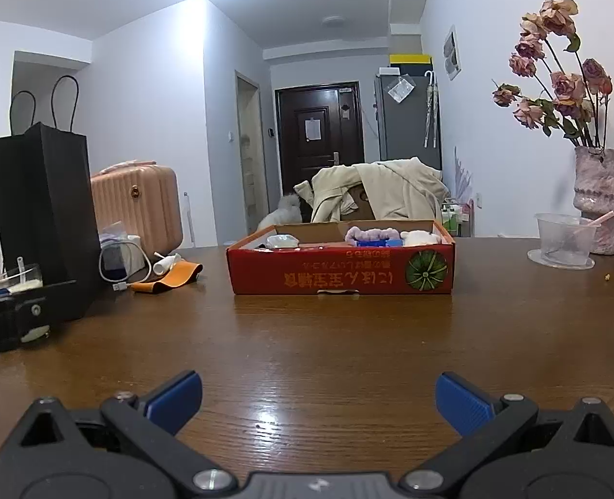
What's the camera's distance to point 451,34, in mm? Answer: 1953 millimetres
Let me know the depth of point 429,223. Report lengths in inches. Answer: 25.9 inches
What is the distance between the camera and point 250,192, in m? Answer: 4.110 metres
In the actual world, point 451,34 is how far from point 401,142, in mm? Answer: 1209 millimetres
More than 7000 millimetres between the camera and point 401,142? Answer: No
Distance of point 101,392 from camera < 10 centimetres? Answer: No
